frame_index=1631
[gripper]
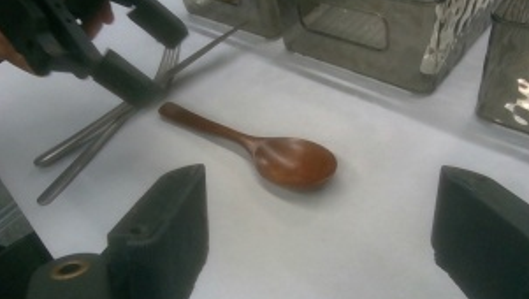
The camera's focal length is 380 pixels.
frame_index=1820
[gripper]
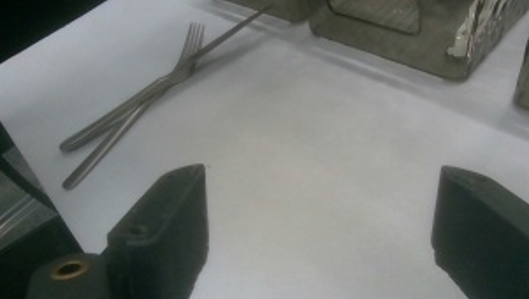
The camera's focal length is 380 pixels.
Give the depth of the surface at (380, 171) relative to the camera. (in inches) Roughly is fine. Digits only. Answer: 10
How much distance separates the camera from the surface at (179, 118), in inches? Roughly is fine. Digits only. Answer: 13
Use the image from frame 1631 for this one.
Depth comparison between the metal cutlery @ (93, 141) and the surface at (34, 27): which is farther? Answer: metal cutlery @ (93, 141)
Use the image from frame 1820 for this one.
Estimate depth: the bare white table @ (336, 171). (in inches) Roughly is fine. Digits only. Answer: 10
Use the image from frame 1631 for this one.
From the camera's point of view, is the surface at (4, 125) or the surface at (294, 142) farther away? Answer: surface at (4, 125)
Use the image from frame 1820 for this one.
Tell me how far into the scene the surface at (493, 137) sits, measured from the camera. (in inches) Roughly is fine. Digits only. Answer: 9
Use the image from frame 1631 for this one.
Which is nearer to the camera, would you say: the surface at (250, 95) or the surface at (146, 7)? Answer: surface at (146, 7)
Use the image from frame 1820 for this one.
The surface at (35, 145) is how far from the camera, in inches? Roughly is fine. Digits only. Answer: 14
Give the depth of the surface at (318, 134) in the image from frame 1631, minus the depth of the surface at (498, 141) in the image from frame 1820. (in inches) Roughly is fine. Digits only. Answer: 2
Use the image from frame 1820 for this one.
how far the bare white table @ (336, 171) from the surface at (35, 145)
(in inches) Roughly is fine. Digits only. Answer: 11
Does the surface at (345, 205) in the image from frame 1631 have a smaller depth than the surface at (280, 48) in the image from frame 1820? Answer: Yes
